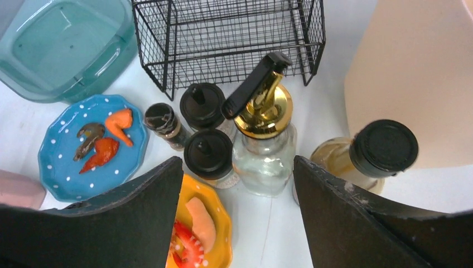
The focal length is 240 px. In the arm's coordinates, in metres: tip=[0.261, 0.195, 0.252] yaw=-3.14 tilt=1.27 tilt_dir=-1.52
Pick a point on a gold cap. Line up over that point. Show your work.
Gold cap: pixel (256, 106)
Going straight down, the gripper lands at: (263, 204)
Error right in the picture ≈ 0.015 m (measured in the arm's xy plane; from this camera angle, the point appears left of the landing spot)
Error up in the picture ≈ 0.018 m
Picture right, in the arm's axes = (cos(yaw), sin(yaw)) = (cos(-3.14), sin(-3.14)) = (-1.000, -0.002)
Picture up, in the arm's axes = (-sin(yaw), cos(yaw)) = (0.002, -1.000)
Move = error right × picture right + error up × picture up = 0.015 × (-1.000, -0.002) + 0.018 × (0.002, -1.000) = (-0.015, -0.018) m
Goal = tip + move = (0.261, 0.195) + (-0.015, -0.018) = (0.246, 0.177) m
Distance to move = √((-0.015)² + (-0.018)²) = 0.023 m
Lined up before moving (within 0.02 m)? 0.023 ≥ 0.02, so no
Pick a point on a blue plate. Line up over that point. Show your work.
Blue plate: pixel (73, 187)
Going straight down, the gripper lands at: (263, 204)
Error right in the picture ≈ -0.319 m
Error up in the picture ≈ 0.029 m
Picture right, in the arm's axes = (cos(yaw), sin(yaw)) = (cos(-3.14), sin(-3.14)) = (-1.000, -0.002)
Picture up, in the arm's axes = (-sin(yaw), cos(yaw)) = (0.002, -1.000)
Move = error right × picture right + error up × picture up = -0.319 × (-1.000, -0.002) + 0.029 × (0.002, -1.000) = (0.319, -0.028) m
Goal = tip + move = (0.261, 0.195) + (0.319, -0.028) = (0.580, 0.167) m
Distance to move = √(0.319² + (-0.028)²) = 0.320 m
Lined up before moving (within 0.02 m)? 0.320 ≥ 0.02, so no
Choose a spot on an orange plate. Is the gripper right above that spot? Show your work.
Orange plate: pixel (206, 191)
Going straight down, the gripper lands at: (263, 204)
Error right in the picture ≈ -0.085 m
Error up in the picture ≈ 0.018 m
Picture right, in the arm's axes = (cos(yaw), sin(yaw)) = (cos(-3.14), sin(-3.14)) = (-1.000, -0.002)
Picture up, in the arm's axes = (-sin(yaw), cos(yaw)) = (0.002, -1.000)
Move = error right × picture right + error up × picture up = -0.085 × (-1.000, -0.002) + 0.018 × (0.002, -1.000) = (0.085, -0.018) m
Goal = tip + move = (0.261, 0.195) + (0.085, -0.018) = (0.346, 0.177) m
Distance to move = √(0.085² + (-0.018)²) = 0.087 m
Lined up (within 0.02 m)? 0.087 ≥ 0.02, so no
